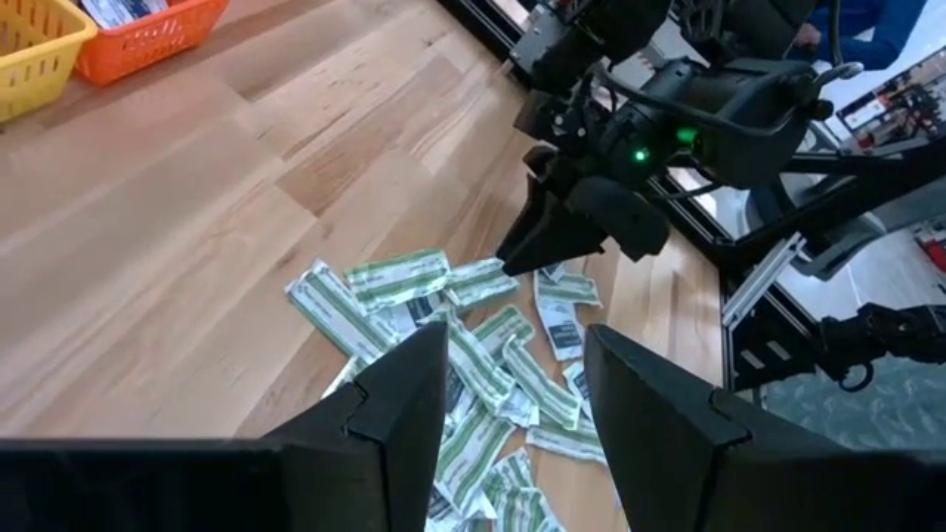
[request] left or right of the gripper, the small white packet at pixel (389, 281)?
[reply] Left, I think.
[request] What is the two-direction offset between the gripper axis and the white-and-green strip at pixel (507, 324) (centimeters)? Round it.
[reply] You'd move 1 cm right and 12 cm down.
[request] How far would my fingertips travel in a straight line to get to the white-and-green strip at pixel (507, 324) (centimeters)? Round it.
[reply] 28 cm away.
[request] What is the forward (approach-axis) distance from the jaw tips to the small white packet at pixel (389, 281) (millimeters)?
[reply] 224 mm forward.
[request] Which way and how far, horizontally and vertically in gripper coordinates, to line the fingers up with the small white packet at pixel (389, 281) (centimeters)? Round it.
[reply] You'd move 7 cm left and 7 cm down.
